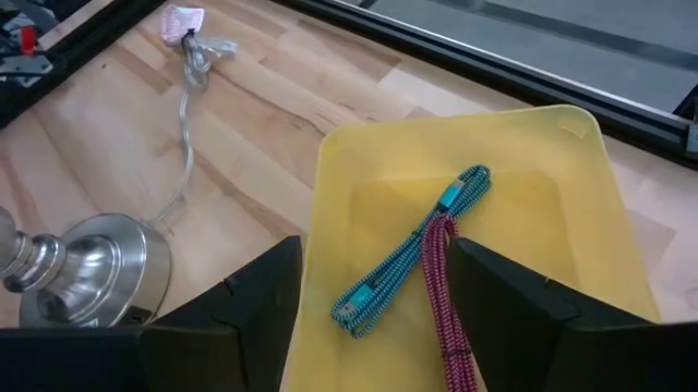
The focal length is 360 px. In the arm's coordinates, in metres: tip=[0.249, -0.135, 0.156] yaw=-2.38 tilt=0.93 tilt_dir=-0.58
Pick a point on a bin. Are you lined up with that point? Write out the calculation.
Bin: at (524, 163)
Where the gripper would land if lowered vertically: (431, 340)
Offset right in the image ≈ 0.090 m
Offset up in the image ≈ 0.129 m
Image right, in the arm's axes = (cos(yaw), sin(yaw)) = (cos(-2.38), sin(-2.38)) = (-0.724, -0.690)
Image up, in the arm's axes = (-sin(yaw), cos(yaw)) = (0.690, -0.724)
Move = offset right × image right + offset up × image up = 0.090 × (-0.724, -0.690) + 0.129 × (0.690, -0.724) = (0.024, -0.155) m
Goal = tip + move = (0.249, -0.135) + (0.024, -0.155) = (0.273, -0.290) m
Length of the move = √(0.024² + (-0.155)²) = 0.157 m
Lined up (within 0.02 m)? 0.157 ≥ 0.02, so no
